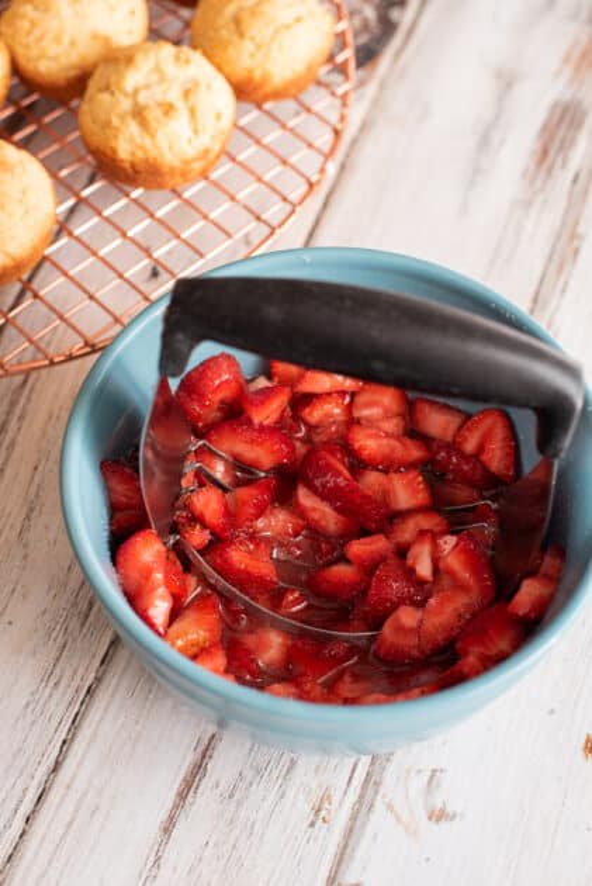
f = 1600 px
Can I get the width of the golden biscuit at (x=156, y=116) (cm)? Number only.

6.1

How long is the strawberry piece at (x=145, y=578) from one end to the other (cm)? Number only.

3.4

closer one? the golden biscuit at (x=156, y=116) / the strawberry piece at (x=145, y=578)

strawberry piece

